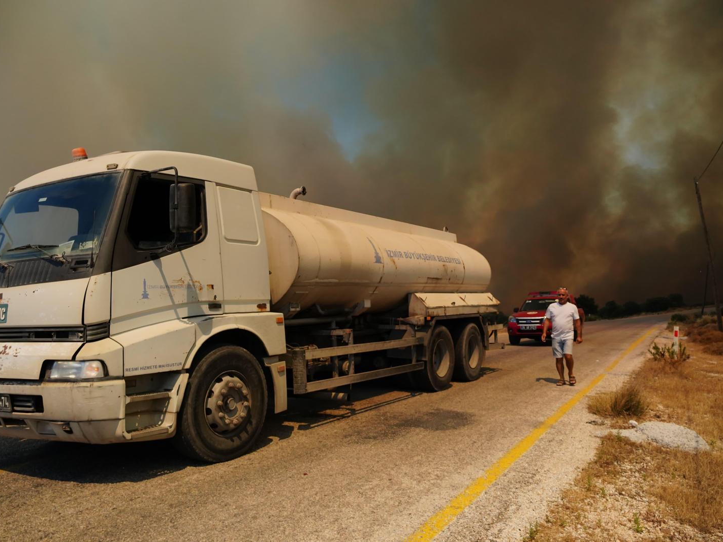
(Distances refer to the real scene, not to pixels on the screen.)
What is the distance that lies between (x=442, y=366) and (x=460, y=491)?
221 inches

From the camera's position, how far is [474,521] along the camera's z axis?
3.67m

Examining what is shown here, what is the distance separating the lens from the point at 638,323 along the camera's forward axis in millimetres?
39502

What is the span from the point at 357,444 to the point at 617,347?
15230mm

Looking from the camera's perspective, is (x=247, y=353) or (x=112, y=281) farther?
(x=247, y=353)

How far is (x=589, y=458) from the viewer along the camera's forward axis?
204 inches

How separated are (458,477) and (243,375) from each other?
2.33 meters

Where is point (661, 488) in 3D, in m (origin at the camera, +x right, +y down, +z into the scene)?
(2.39, 1.74, 4.27)

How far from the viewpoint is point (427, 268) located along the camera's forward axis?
9.69 m

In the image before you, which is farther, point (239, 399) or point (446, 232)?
point (446, 232)

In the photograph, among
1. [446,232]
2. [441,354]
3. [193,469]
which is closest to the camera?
[193,469]

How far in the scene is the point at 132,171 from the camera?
4.81 meters

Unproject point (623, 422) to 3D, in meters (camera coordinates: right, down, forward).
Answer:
(3.29, 1.90, 6.72)

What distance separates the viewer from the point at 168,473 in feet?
15.6

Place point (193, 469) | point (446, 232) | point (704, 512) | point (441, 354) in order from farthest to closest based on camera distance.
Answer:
point (446, 232), point (441, 354), point (193, 469), point (704, 512)

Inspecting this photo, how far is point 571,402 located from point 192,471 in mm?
5870

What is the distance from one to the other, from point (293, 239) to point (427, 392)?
14.2 feet

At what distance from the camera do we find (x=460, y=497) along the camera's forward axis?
13.5 feet

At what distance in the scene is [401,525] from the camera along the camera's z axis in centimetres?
358

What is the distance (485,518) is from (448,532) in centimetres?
38

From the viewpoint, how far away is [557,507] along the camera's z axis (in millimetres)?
3922

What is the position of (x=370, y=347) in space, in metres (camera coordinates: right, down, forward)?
(0.13, 1.12, 7.76)
